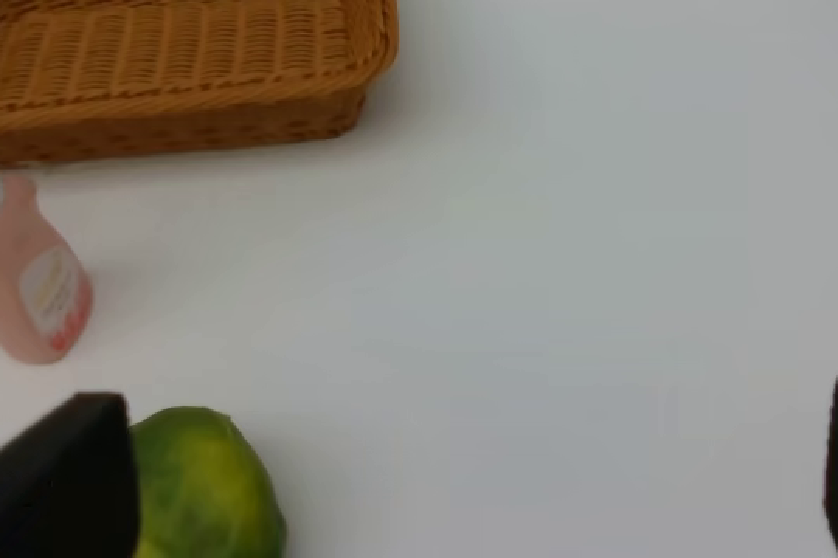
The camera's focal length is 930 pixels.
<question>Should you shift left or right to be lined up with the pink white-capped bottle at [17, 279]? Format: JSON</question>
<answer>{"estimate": "left"}</answer>
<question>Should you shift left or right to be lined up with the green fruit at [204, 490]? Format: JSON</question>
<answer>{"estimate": "left"}</answer>
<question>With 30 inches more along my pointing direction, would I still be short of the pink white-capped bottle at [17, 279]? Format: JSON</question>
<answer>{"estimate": false}</answer>
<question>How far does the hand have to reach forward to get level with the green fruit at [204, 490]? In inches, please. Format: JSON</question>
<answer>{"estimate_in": 6.8}</answer>
